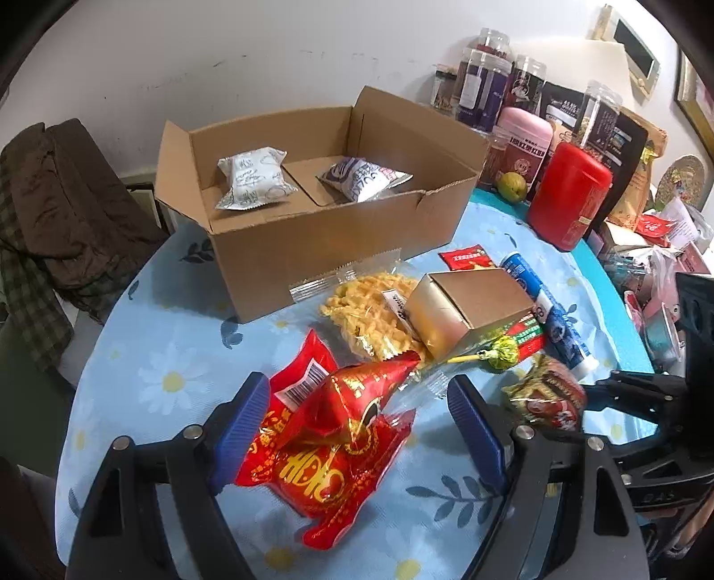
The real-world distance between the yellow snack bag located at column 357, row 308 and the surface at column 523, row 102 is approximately 46.8 cm.
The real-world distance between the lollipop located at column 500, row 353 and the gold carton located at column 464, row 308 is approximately 7.0 cm.
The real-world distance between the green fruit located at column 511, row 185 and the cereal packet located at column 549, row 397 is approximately 38.4 cm.
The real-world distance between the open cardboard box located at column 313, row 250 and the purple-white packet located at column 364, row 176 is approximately 12.7 cm.
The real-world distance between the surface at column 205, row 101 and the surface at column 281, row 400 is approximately 67.7 cm.
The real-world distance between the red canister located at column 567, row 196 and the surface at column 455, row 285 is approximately 29.5 cm.
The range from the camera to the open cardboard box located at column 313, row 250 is 17.3 cm.
